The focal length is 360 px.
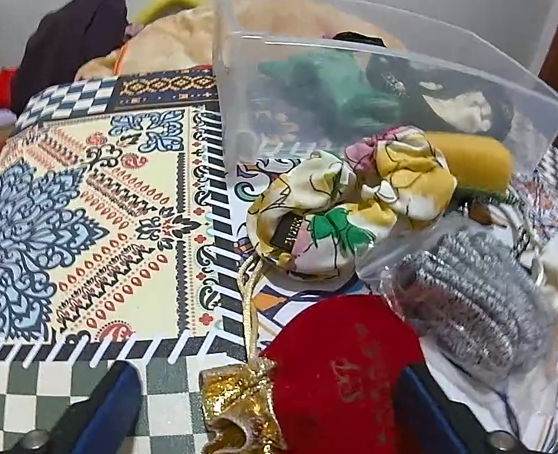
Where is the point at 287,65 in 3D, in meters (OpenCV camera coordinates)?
(0.004, -0.075, 0.154)

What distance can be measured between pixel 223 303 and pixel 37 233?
0.104 meters

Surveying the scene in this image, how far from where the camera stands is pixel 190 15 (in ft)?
2.381

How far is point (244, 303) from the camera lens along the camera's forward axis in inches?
5.44

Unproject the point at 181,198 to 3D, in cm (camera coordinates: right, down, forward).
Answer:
(-4.9, -1.5, 17.6)

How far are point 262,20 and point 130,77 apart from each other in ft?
0.400

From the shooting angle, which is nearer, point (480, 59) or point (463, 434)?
point (463, 434)

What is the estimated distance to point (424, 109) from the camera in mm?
188

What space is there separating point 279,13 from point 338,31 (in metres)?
0.056

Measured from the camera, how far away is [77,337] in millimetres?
118

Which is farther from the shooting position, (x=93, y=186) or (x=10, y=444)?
(x=93, y=186)

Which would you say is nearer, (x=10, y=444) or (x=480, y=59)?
(x=10, y=444)

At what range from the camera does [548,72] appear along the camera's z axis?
1668 mm

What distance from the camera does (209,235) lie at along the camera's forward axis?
0.160 meters

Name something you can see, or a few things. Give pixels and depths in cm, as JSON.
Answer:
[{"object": "red pouch", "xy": [344, 400], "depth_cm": 9.8}]

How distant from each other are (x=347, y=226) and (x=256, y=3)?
8.95 inches

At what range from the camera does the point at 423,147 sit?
0.491 feet

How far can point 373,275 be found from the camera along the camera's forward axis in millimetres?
139
